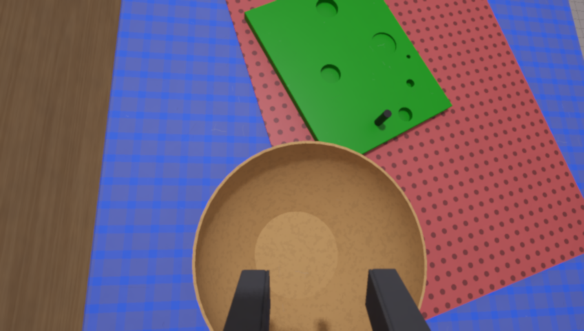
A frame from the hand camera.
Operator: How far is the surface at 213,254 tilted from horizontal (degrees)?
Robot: 62 degrees
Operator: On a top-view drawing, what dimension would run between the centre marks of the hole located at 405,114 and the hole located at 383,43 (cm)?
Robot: 8.9 cm
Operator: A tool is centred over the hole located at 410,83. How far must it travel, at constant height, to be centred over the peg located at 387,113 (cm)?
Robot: 6.6 cm
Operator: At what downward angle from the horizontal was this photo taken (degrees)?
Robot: 73 degrees
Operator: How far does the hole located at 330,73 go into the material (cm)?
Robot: 0.7 cm
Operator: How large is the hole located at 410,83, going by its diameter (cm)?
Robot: 1.0 cm
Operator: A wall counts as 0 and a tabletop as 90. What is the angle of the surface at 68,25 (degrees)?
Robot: 0 degrees
